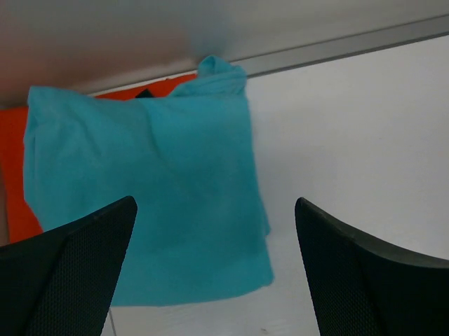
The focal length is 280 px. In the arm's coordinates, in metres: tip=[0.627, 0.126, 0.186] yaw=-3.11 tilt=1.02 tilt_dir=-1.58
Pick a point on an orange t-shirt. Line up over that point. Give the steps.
Orange t-shirt: at (14, 175)
Going straight down, the gripper lands at: (211, 203)
Offset right in the image ≈ -0.201 m
Offset up in the image ≈ 0.027 m
Image right, in the arm's axes = (cos(yaw), sin(yaw)) = (cos(-3.11), sin(-3.11)) = (-1.000, -0.032)
Image up, in the arm's axes = (-sin(yaw), cos(yaw)) = (0.032, -1.000)
Move = offset right · image right + offset up · image up = -0.201 · (-1.000, -0.032) + 0.027 · (0.032, -1.000) = (0.202, -0.021) m
Goal = tip + move = (0.627, 0.126) + (0.202, -0.021) = (0.829, 0.105) m
Length of the move = √(0.202² + (-0.021)²) = 0.203 m
Lined up already (within 0.02 m)? 0.203 ≥ 0.02, so no
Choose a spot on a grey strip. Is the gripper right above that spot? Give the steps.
Grey strip: at (351, 45)
Going straight down, the gripper lands at: (211, 203)
Offset right in the image ≈ 0.164 m
Offset up in the image ≈ 0.190 m
Image right, in the arm's axes = (cos(yaw), sin(yaw)) = (cos(-3.11), sin(-3.11)) = (-1.000, -0.032)
Image up, in the arm's axes = (-sin(yaw), cos(yaw)) = (0.032, -1.000)
Move = offset right · image right + offset up · image up = 0.164 · (-1.000, -0.032) + 0.190 · (0.032, -1.000) = (-0.158, -0.195) m
Goal = tip + move = (0.627, 0.126) + (-0.158, -0.195) = (0.469, -0.069) m
Length of the move = √((-0.158)² + (-0.195)²) = 0.251 m
Lined up (within 0.02 m)? 0.251 ≥ 0.02, so no
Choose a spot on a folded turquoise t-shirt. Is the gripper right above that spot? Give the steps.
Folded turquoise t-shirt: at (147, 203)
Going straight down, the gripper lands at: (211, 203)
Offset right in the image ≈ -0.058 m
Offset up in the image ≈ 0.000 m
Image right, in the arm's axes = (cos(yaw), sin(yaw)) = (cos(-3.11), sin(-3.11)) = (-1.000, -0.032)
Image up, in the arm's axes = (-sin(yaw), cos(yaw)) = (0.032, -1.000)
Move = offset right · image right + offset up · image up = -0.058 · (-1.000, -0.032) + 0.000 · (0.032, -1.000) = (0.058, 0.002) m
Goal = tip + move = (0.627, 0.126) + (0.058, 0.002) = (0.685, 0.128) m
Length of the move = √(0.058² + 0.002²) = 0.058 m
Lined up (within 0.02 m)? 0.058 ≥ 0.02, so no
